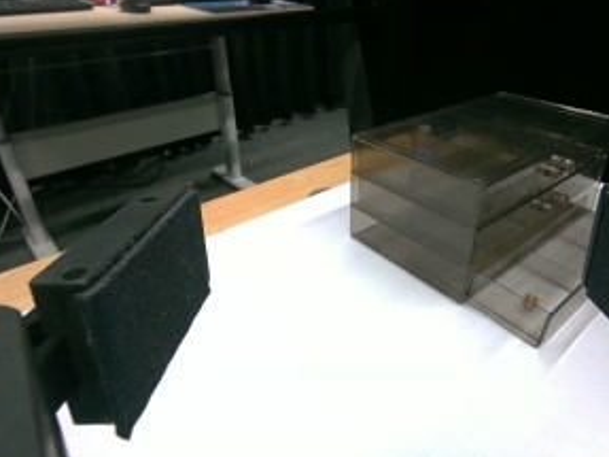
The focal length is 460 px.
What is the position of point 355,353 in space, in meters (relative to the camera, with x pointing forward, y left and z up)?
(0.318, -0.036, -0.087)

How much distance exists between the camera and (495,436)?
25.4cm

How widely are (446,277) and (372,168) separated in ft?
0.359

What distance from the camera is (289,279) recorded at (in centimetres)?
39.5

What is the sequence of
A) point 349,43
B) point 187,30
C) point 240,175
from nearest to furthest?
point 187,30, point 349,43, point 240,175

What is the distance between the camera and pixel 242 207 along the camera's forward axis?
1.781ft

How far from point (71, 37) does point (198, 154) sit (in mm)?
1446

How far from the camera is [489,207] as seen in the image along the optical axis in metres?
0.318

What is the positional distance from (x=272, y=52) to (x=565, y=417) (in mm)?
2484

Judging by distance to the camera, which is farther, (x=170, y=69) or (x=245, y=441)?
(x=170, y=69)

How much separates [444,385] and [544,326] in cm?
8.4

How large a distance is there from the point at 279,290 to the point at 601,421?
24.4cm

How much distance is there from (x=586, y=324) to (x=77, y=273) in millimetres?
360

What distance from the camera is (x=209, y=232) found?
1.644 ft

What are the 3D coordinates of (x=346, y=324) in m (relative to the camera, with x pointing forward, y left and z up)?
(0.343, -0.032, -0.071)

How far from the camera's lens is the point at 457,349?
31.3 centimetres

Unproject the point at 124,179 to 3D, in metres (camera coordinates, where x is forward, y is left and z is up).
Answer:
(2.207, 0.808, 0.222)

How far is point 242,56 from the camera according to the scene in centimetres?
239.7

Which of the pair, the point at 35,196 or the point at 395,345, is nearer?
the point at 395,345

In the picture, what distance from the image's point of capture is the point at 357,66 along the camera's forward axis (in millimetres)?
1565

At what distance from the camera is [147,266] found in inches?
3.16

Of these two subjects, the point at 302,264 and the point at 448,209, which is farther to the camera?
the point at 302,264

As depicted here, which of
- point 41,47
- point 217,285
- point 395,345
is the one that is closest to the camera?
point 395,345
